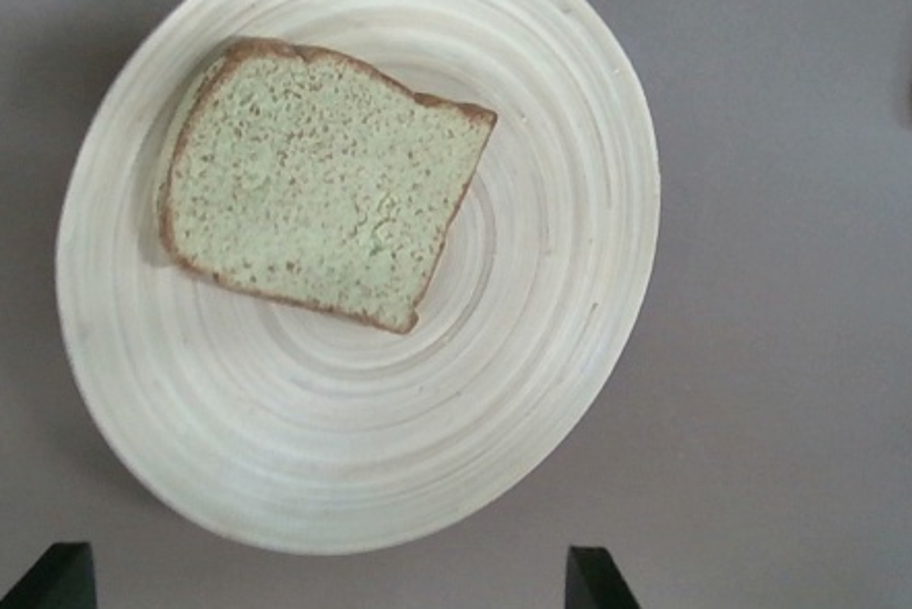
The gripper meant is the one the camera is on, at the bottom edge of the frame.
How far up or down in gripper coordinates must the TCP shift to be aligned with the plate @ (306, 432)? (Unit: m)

Down 0.032 meters

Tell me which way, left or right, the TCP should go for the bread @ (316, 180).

Left

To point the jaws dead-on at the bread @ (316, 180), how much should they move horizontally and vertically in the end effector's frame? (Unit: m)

Left 0.018 meters, then up 0.094 meters

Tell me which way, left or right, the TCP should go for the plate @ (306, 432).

Left

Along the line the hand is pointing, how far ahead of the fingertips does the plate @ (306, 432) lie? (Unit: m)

Approx. 0.245 meters

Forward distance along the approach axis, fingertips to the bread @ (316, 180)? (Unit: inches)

Approx. 7.6 inches

